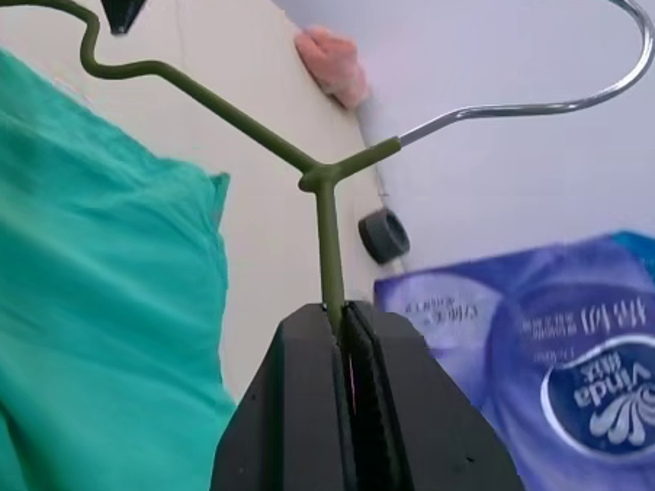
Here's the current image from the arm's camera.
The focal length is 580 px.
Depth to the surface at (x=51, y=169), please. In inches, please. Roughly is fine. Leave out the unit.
12
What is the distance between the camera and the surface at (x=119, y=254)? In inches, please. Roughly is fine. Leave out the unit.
12
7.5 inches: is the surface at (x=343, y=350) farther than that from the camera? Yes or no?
No.
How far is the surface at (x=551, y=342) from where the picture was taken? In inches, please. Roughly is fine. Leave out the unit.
20
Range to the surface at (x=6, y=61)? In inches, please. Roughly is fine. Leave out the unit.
12
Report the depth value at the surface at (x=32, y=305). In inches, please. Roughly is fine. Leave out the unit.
10
